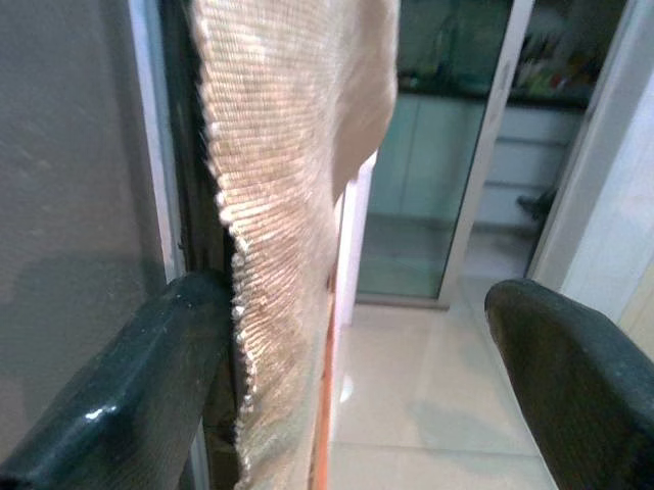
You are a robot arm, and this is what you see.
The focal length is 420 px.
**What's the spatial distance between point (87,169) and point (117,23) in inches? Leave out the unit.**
1.2

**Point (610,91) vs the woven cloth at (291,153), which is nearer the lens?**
woven cloth at (291,153)

